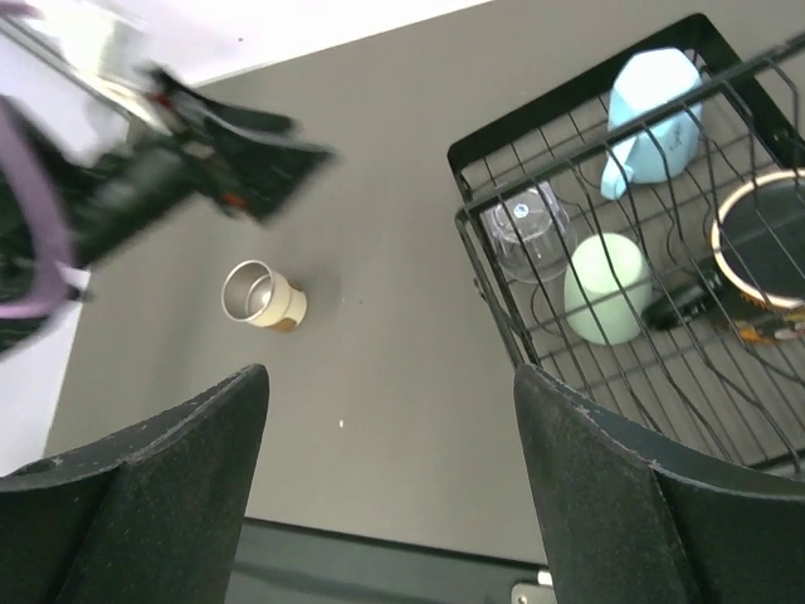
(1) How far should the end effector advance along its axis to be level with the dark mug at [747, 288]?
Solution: 14.6 cm
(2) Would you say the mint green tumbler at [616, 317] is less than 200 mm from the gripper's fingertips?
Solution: nope
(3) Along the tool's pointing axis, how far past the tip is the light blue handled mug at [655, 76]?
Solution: 33.5 cm
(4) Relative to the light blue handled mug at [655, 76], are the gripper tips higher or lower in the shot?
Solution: lower
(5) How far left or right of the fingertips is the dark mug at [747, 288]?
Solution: right by 24.5 cm
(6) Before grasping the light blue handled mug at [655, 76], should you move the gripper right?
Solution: yep
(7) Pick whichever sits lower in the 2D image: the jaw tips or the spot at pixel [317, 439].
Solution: the spot at pixel [317, 439]
